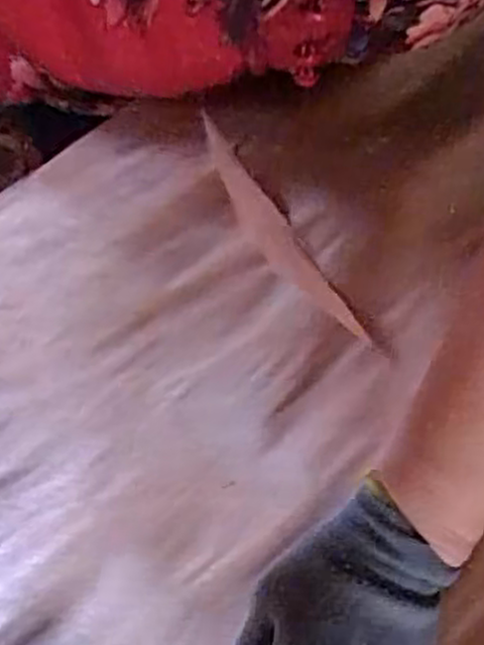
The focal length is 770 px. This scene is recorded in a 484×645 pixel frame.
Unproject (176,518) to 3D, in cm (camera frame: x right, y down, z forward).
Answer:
(-3.5, 10.4, 40.6)

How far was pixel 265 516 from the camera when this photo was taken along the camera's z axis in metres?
0.401

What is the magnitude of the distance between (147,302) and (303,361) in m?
0.097

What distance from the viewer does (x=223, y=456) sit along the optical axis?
1.363 feet

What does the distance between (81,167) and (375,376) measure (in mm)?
231

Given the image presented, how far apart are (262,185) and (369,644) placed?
0.869 feet

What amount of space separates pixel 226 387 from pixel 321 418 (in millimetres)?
55

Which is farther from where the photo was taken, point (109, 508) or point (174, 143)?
point (174, 143)

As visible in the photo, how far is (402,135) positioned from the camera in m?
0.470

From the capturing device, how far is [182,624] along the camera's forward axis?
1.258 feet

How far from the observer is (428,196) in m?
0.452

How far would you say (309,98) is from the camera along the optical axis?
0.484 m

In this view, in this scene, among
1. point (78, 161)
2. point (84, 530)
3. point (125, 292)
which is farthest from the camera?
point (78, 161)

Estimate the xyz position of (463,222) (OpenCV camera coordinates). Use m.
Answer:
(0.126, -0.057, 0.440)

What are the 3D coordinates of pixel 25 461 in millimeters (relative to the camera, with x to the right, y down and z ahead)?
(-119, 77, 426)

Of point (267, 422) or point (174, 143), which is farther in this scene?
point (174, 143)

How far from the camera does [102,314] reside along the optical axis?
0.448 m

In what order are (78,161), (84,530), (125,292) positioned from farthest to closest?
(78,161) → (125,292) → (84,530)

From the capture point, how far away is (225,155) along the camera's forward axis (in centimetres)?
46.8

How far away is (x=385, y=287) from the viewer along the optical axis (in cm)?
43.7

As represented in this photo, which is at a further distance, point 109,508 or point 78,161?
point 78,161

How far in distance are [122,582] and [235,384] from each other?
0.121 meters

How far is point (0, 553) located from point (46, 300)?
5.64 inches
